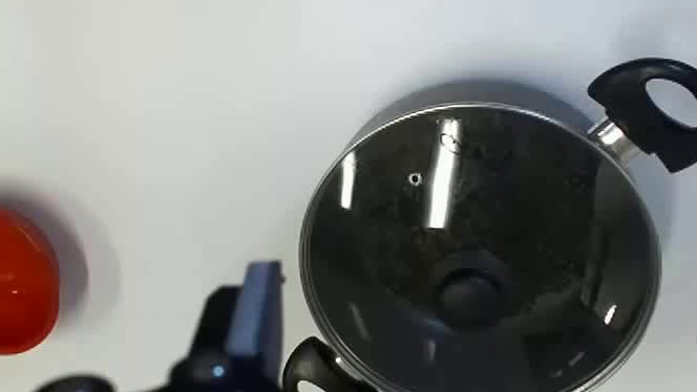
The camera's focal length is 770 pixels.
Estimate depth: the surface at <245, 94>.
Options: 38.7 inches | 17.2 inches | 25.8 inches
25.8 inches
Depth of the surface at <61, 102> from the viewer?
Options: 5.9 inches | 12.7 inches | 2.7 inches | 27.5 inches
27.5 inches
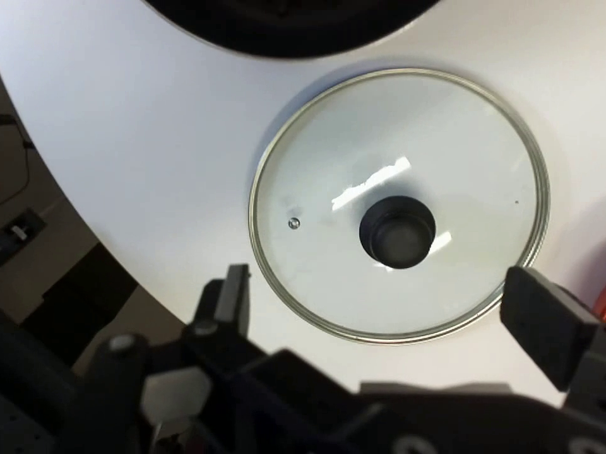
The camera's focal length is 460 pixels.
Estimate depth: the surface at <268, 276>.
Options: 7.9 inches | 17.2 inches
17.2 inches
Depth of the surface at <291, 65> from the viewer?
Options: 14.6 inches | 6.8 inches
14.6 inches
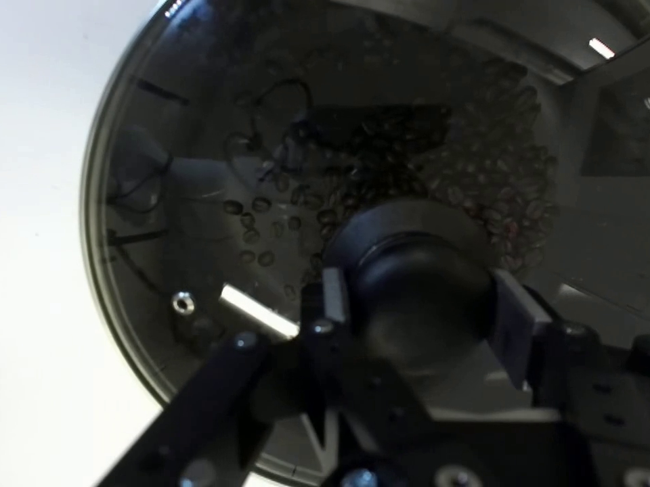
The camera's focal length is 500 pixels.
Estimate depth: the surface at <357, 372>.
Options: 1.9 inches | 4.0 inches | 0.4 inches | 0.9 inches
4.0 inches
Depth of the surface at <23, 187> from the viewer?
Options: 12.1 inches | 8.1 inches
12.1 inches
